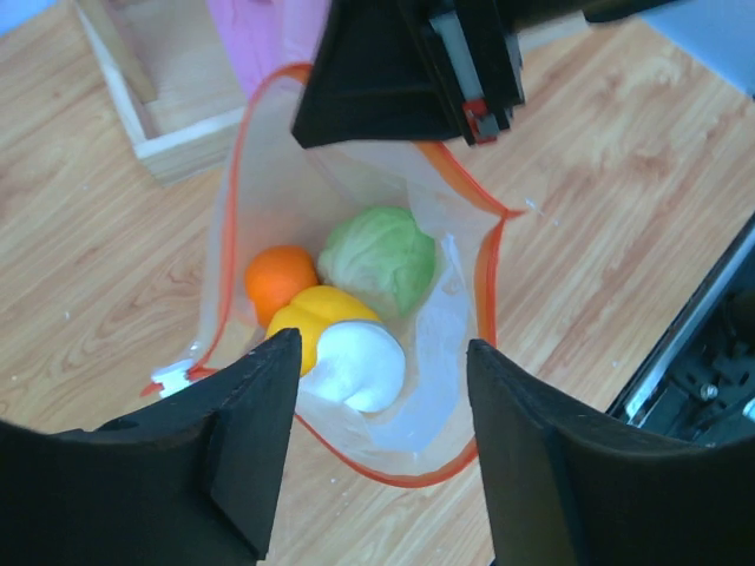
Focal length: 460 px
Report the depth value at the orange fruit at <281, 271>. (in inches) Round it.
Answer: 14 in
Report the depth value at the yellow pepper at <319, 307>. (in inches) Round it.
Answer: 12 in
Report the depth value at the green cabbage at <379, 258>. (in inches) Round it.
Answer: 13 in
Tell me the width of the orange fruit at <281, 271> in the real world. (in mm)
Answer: 56 mm
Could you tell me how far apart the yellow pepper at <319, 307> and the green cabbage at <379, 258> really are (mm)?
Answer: 61 mm
